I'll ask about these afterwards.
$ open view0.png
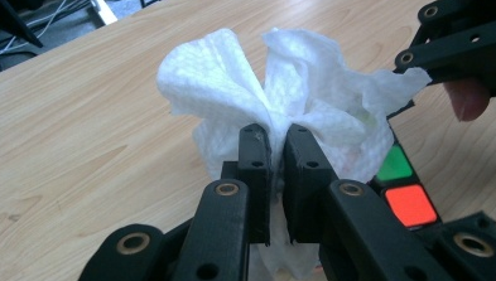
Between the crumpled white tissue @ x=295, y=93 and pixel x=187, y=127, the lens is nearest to the crumpled white tissue @ x=295, y=93.
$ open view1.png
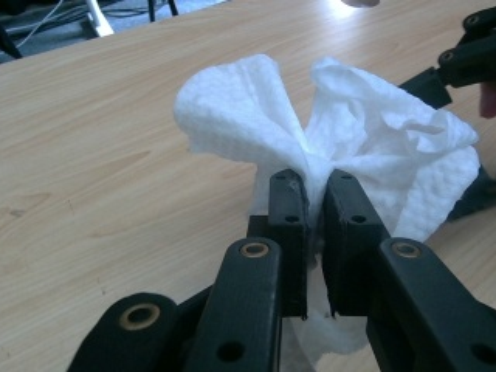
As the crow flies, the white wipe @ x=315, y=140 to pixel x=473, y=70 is 113mm.
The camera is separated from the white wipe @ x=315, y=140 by 103mm.
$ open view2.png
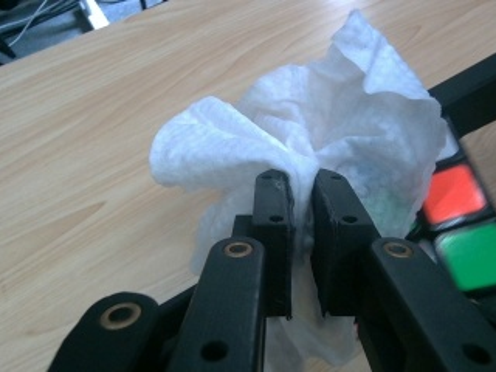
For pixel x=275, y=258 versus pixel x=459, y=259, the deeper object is pixel x=459, y=259.
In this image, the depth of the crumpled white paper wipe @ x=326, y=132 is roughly 97mm.
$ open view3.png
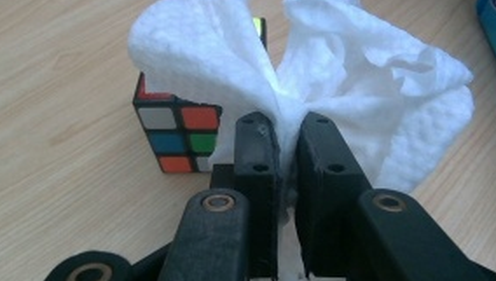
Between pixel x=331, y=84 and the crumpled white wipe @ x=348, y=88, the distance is 4mm.
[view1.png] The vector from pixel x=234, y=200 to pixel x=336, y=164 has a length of 134mm.
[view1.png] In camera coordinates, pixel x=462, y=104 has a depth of 273mm.
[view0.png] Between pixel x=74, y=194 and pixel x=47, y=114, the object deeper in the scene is pixel x=47, y=114.
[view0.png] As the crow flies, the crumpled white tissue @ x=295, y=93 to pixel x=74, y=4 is 1953mm.
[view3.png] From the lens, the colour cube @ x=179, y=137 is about 171mm away.
